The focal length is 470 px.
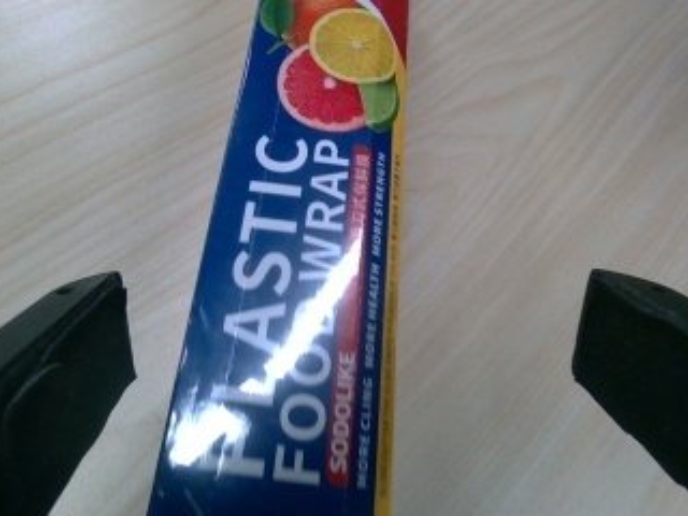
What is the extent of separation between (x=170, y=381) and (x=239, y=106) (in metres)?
0.088

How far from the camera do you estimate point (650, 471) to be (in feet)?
0.572

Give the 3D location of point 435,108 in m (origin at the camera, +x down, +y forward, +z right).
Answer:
(-0.067, 0.214, 0.041)

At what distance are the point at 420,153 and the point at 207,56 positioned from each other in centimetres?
10.0

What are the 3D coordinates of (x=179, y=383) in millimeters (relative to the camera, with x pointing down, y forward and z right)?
(27, 97, -35)

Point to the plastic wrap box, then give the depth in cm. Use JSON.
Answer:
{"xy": [302, 280], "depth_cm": 11.0}

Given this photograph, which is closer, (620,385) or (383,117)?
(620,385)

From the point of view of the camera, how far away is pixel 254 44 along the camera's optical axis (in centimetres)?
13.8

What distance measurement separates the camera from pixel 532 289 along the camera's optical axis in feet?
0.627

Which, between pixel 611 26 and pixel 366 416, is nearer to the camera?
pixel 366 416

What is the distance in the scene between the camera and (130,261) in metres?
0.157

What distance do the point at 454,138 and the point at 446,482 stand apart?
0.139m

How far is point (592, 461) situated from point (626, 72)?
19.7 centimetres

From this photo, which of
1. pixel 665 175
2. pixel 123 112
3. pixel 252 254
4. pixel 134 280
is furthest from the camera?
pixel 665 175

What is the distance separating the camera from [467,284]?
0.185 m

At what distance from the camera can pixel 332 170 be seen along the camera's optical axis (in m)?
0.124

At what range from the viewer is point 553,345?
184 mm

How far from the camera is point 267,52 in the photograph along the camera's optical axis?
5.41 inches
